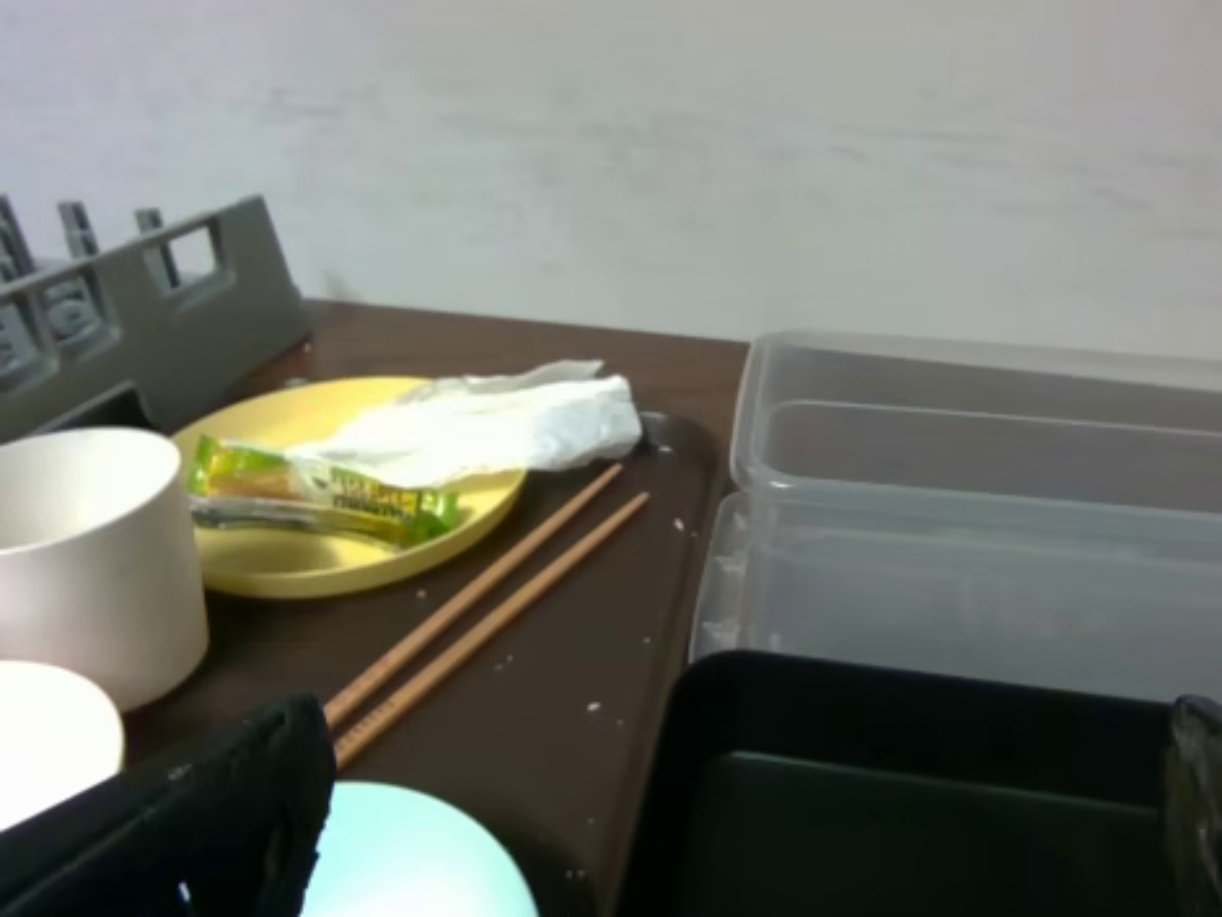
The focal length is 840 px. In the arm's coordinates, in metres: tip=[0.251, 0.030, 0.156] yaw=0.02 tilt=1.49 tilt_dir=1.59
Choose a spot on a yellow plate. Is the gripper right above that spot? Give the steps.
Yellow plate: at (270, 566)
Going straight down, the gripper lands: below the image
Gap right in the image ~ -0.204 m
Gap up in the image ~ 0.234 m
Image right, in the arm's axes = (cos(yaw), sin(yaw)) = (cos(0.02), sin(0.02)) = (1.000, 0.020)
Image up, in the arm's axes = (-sin(yaw), cos(yaw)) = (-0.020, 1.000)
Move = gap right * image right + gap up * image up = -0.204 * (1.000, 0.020) + 0.234 * (-0.020, 1.000) = (-0.209, 0.230) m
Target = tip + move = (0.251, 0.030) + (-0.209, 0.230) = (0.042, 0.260) m
Length of the move = sqrt((-0.209)**2 + 0.230**2) = 0.311 m
Lined up (within 0.02 m)? 0.311 >= 0.02, so no
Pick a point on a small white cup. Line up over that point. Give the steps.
Small white cup: at (47, 568)
Going straight down, the gripper lands: below the image
Gap right in the image ~ -0.203 m
Gap up in the image ~ 0.134 m
Image right, in the arm's axes = (cos(yaw), sin(yaw)) = (cos(0.02), sin(0.02)) = (1.000, 0.020)
Image up, in the arm's axes = (-sin(yaw), cos(yaw)) = (-0.020, 1.000)
Move = gap right * image right + gap up * image up = -0.203 * (1.000, 0.020) + 0.134 * (-0.020, 1.000) = (-0.206, 0.130) m
Target = tip + move = (0.251, 0.030) + (-0.206, 0.130) = (0.045, 0.160) m
Length of the move = sqrt((-0.206)**2 + 0.130**2) = 0.244 m
Lined up already (within 0.02 m)? 0.244 >= 0.02, so no
